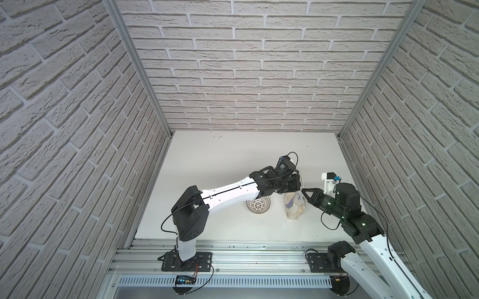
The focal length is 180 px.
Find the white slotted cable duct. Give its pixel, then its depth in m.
(154, 281), 0.710 m
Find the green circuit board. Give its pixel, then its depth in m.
(185, 279), 0.725 m
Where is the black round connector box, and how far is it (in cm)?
(339, 283), 70.8 cm
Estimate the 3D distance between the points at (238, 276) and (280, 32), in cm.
104.3
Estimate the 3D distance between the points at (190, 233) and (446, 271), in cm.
85.3
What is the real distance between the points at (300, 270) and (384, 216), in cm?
50.1
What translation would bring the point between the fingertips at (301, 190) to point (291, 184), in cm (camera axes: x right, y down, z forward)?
-6.2, -4.0, -7.4
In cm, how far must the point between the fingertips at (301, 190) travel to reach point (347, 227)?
24.1
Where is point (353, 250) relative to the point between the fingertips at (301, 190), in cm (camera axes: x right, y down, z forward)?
14.8, 19.0, -11.4
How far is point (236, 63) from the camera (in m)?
0.90
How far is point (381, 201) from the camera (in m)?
0.90
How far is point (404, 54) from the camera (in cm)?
77.8
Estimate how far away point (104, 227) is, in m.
0.70
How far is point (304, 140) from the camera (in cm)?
122.1
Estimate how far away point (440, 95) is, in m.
0.62
